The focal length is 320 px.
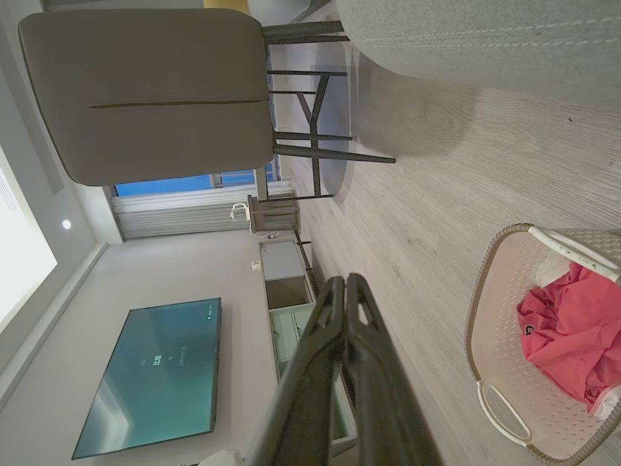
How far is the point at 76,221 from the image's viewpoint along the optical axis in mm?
3383

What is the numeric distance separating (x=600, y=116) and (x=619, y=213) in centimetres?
13.7

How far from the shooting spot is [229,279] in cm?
296.3

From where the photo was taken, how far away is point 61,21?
27.88 inches

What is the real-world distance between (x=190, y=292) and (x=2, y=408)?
4.294 feet

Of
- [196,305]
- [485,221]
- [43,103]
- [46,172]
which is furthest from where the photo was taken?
[46,172]

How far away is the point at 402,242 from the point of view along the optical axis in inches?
41.77

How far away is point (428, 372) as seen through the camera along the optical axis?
97.3 centimetres

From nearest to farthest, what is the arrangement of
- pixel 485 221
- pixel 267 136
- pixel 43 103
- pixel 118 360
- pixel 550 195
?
pixel 550 195, pixel 485 221, pixel 43 103, pixel 267 136, pixel 118 360

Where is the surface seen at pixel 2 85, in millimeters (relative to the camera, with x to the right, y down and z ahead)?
(-2424, -1165, 2601)

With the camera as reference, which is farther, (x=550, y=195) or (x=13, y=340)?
(x=13, y=340)

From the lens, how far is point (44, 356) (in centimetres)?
235.9

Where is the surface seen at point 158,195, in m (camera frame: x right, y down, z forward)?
(-1.667, -0.421, 3.666)

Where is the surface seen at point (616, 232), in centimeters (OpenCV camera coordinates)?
(42.1, -0.1, 38.7)

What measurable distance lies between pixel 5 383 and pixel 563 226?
302.0 centimetres

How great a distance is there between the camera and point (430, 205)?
0.85 meters

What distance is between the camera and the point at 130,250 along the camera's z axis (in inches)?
140.20

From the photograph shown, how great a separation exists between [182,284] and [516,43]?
3.11 m

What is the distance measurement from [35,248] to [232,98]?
9.845 ft

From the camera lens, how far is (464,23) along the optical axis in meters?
0.19

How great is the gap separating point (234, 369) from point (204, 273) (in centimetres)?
118.2

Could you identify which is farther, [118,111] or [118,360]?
[118,360]

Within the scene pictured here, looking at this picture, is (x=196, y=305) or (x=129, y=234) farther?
(x=129, y=234)
